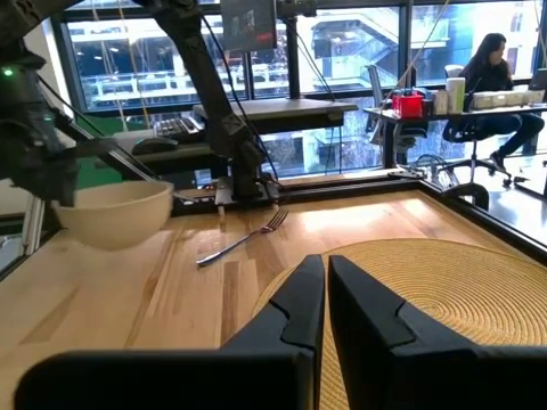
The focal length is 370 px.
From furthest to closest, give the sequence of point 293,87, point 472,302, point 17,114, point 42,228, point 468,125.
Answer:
point 468,125 → point 293,87 → point 42,228 → point 17,114 → point 472,302

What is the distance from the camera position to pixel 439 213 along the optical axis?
0.639 metres

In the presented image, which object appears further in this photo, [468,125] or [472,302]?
[468,125]

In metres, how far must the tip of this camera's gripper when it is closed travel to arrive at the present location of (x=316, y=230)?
0.509

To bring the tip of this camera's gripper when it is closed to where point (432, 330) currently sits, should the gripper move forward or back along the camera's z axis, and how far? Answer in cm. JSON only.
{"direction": "back", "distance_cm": 4.7}

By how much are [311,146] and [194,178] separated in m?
2.125

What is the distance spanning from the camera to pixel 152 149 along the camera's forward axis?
1.038m

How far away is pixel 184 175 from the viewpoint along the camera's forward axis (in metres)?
1.042

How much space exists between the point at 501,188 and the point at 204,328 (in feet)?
12.186

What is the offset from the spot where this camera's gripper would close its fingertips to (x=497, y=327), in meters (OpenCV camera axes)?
(0.204, 0.102, 0.241)

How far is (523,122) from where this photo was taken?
109.06 inches

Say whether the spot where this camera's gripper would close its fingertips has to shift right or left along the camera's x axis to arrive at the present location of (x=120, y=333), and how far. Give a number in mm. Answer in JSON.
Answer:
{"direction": "left", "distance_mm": 179}

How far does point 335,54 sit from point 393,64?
0.552 metres

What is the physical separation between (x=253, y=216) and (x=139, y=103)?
9.813ft

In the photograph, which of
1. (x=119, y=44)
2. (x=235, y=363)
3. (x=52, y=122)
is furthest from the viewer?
(x=119, y=44)

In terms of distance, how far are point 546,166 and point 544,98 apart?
38.21 inches

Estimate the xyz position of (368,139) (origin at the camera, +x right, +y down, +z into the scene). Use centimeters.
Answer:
(80.7, -55.4, 309.3)

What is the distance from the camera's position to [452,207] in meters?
0.651

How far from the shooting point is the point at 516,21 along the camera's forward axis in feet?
10.649

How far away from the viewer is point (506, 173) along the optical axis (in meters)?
3.361

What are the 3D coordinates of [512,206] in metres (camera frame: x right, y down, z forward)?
(1.997, 0.014, 2.973)

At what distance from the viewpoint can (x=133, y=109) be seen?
10.901 ft

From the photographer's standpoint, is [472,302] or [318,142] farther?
[318,142]

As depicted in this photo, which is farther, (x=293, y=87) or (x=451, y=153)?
(x=451, y=153)

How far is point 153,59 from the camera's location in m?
3.221

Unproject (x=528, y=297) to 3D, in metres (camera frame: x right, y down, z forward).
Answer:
(0.279, 0.102, 0.387)

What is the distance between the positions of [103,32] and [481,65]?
3.124 m
